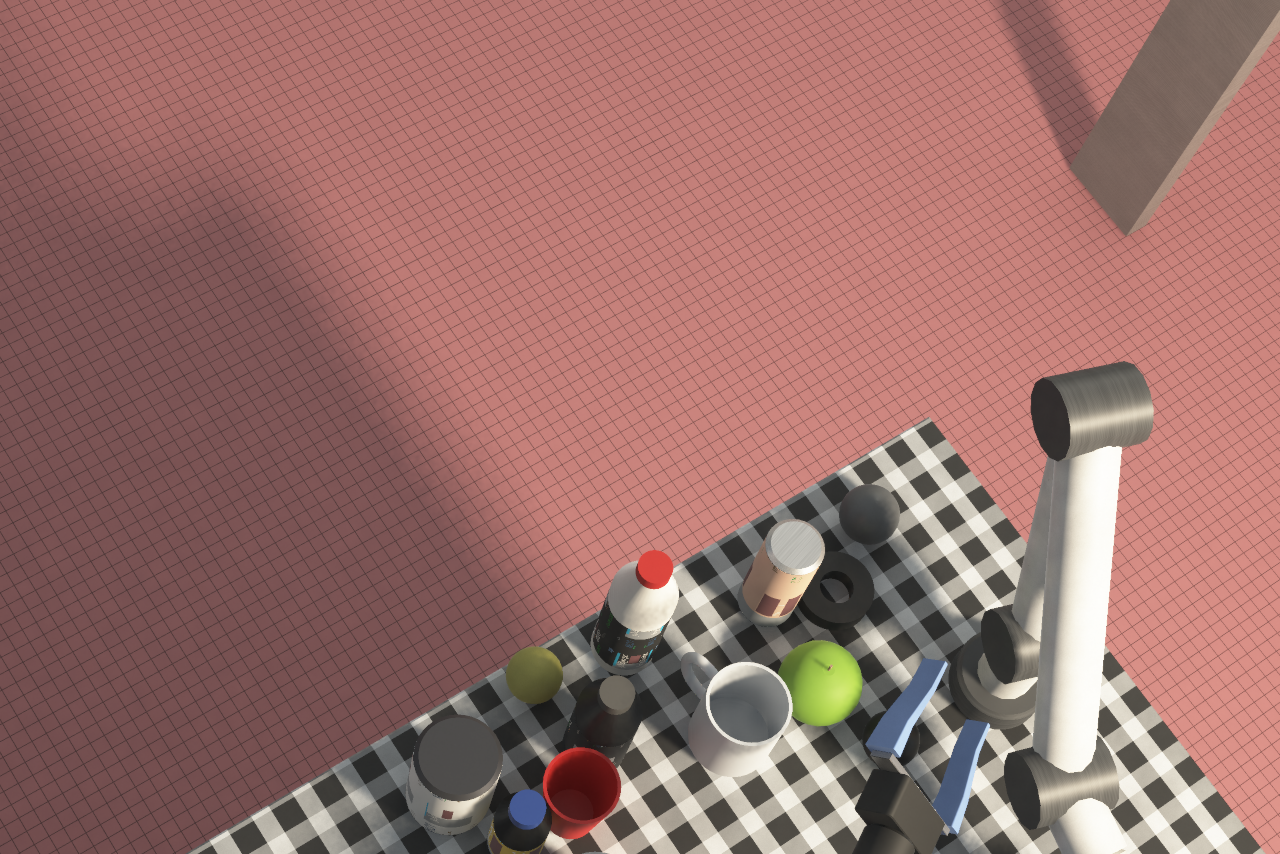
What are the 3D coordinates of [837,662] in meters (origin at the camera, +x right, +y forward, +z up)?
(0.174, 1.957, -0.208)

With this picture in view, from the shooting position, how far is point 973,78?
136.94 inches

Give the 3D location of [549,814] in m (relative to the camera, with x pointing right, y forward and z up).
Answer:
(-0.075, 1.840, -0.321)

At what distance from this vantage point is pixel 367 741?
9.370 ft

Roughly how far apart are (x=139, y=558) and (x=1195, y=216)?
1676 millimetres

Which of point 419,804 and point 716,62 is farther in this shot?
point 716,62

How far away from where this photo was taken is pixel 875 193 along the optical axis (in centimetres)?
335.4

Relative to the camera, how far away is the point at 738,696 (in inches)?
78.43

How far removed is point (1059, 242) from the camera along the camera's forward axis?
336.6 centimetres

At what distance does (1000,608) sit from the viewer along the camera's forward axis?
1924 millimetres

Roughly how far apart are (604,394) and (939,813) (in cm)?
144.5

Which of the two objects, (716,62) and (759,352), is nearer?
(759,352)

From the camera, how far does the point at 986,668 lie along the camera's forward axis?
1.99m

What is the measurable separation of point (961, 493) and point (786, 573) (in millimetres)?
284

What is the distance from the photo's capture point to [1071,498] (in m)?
1.75

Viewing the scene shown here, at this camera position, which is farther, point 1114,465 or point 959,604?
point 959,604

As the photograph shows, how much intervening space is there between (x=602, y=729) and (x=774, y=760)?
20.3cm

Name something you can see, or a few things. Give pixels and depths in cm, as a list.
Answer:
- ball [534,675]: 193.0 cm
- mug [735,715]: 199.0 cm
